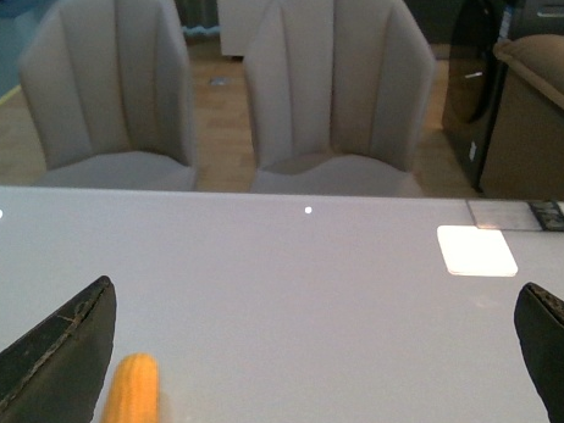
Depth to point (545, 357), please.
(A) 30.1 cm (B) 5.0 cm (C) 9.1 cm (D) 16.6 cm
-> C
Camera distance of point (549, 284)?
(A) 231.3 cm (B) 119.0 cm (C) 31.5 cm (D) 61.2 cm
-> D
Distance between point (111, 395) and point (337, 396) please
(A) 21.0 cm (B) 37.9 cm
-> A
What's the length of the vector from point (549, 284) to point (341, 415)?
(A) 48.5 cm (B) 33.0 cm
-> B
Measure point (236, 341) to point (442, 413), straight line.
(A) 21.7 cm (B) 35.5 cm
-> A
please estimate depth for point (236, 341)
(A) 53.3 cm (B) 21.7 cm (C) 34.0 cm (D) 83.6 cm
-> A
